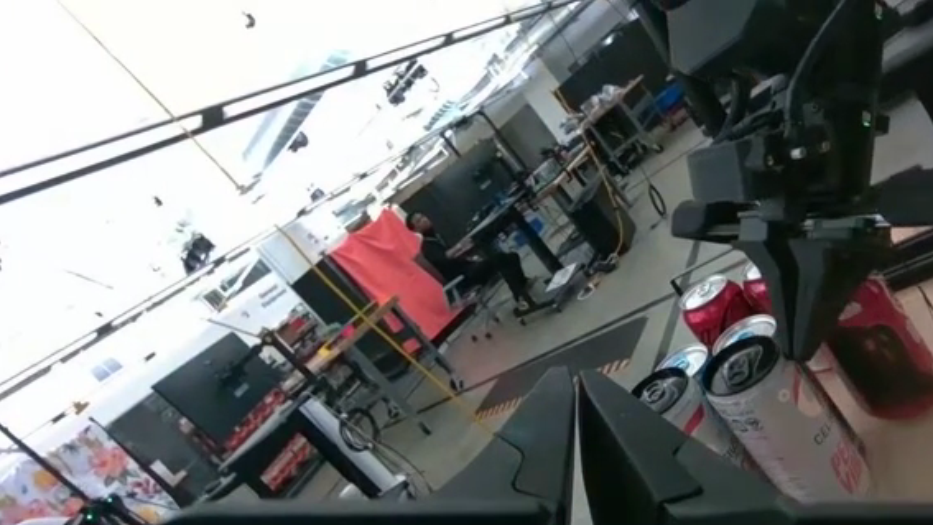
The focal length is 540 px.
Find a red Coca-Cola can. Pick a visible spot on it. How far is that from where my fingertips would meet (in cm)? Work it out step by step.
Where the fingertips would meet: at (575, 391), depth ≈ 11.0 cm
Red Coca-Cola can: at (713, 303), depth ≈ 52.0 cm
Forward = object depth - fingertip depth = 52.0 - 11.0 = 41.0 cm
Right of the fingertips ≈ 17.3 cm
Down from the fingertips ≈ -1.4 cm
Total distance = √(forward² + right² + down²) = √(41.0² + 17.3² + (-1.4)²) = 44.5 cm
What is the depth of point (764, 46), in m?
0.26
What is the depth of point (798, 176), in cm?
27.7
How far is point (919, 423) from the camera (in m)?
0.40
